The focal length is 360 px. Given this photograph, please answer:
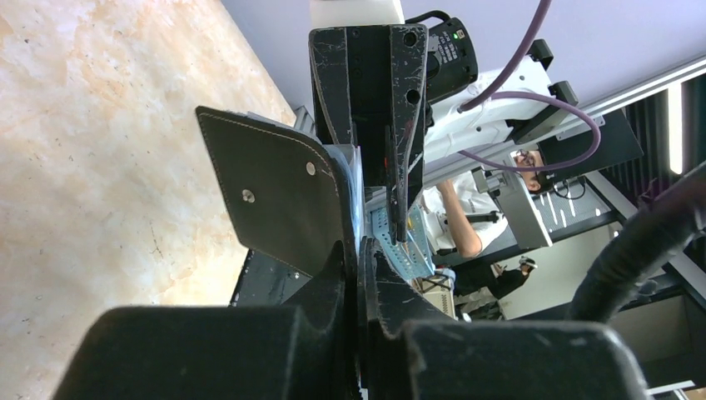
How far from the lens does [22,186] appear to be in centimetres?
22.7

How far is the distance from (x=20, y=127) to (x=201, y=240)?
16.1 centimetres

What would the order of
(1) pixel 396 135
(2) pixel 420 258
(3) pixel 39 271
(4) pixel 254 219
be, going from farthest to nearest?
(2) pixel 420 258
(3) pixel 39 271
(1) pixel 396 135
(4) pixel 254 219

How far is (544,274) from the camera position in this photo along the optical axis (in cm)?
450.2

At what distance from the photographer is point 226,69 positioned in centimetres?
54.4

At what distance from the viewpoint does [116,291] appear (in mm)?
255

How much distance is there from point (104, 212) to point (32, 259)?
61 millimetres

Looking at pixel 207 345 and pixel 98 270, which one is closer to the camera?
pixel 207 345

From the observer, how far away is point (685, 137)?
2.943 meters

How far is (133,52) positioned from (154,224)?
192 millimetres

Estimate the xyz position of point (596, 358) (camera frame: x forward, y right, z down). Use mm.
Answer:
(33, 22, 15)

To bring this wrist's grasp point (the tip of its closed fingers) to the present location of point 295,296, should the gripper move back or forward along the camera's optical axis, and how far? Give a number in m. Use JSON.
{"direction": "back", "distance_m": 0.058}

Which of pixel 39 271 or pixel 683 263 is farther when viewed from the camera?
pixel 683 263

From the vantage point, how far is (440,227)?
154.8 cm

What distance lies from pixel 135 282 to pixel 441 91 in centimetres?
28.5

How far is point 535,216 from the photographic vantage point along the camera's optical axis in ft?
3.297

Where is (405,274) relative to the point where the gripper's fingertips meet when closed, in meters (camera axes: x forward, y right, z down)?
(0.811, 0.125, 0.179)

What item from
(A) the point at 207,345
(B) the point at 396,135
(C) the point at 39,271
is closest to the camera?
(A) the point at 207,345

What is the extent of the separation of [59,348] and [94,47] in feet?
0.859

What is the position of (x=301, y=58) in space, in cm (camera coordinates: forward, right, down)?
(73.1, -11.6, -28.7)

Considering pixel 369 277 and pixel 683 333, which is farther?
pixel 683 333

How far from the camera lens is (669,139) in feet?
10.203

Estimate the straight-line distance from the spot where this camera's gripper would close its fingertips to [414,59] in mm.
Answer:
119

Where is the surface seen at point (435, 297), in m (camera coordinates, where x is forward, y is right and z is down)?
(3.108, 0.665, 0.838)

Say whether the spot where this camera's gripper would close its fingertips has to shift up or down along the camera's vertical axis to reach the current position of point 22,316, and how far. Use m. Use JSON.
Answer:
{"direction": "down", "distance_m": 0.046}

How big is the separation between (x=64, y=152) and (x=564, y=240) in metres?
5.280

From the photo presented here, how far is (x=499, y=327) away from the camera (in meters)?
0.034
